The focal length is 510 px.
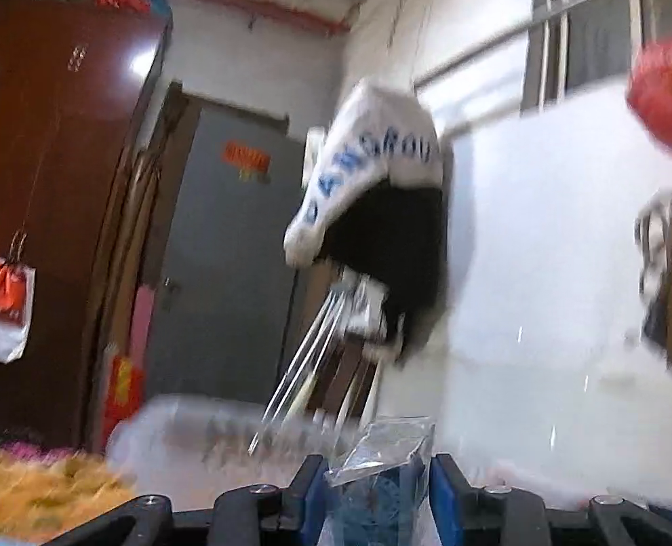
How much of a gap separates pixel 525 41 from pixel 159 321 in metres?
2.123

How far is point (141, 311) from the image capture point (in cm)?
256.1

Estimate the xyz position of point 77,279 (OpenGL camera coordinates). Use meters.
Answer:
(-1.188, 0.010, -2.117)

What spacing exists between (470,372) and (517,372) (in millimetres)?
171

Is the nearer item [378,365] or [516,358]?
[516,358]

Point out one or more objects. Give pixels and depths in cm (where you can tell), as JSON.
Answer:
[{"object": "white plastic basket", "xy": [215, 420]}, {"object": "white wall", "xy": [546, 276], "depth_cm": 107.7}]

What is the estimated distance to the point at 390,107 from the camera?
1.463 m

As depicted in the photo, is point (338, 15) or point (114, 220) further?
point (338, 15)

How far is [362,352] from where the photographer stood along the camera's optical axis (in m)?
1.744

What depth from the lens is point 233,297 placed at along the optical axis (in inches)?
106.59

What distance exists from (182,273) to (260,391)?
775mm

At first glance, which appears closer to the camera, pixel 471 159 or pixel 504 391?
pixel 504 391

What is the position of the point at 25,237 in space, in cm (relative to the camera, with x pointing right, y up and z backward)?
(-143.3, 21.9, -202.2)

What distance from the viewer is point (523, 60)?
1.340 meters

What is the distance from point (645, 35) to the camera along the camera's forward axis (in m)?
1.007

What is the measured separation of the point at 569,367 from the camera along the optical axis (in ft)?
3.090

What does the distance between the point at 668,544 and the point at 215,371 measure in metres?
2.706

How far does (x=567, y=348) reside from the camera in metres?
0.965
